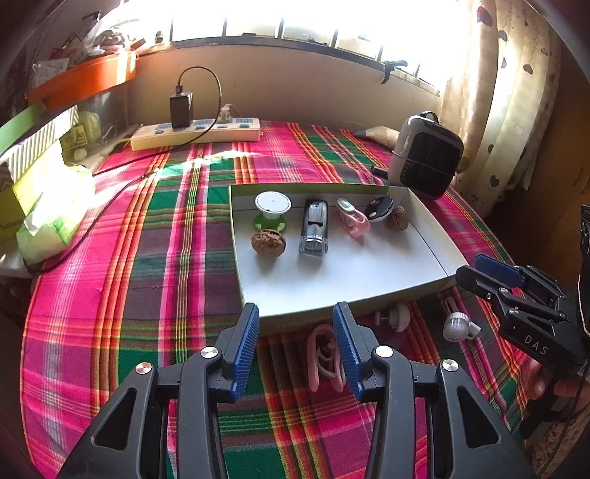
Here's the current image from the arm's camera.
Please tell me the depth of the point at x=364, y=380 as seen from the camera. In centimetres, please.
6.8
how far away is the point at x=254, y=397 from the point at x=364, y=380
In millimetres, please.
98
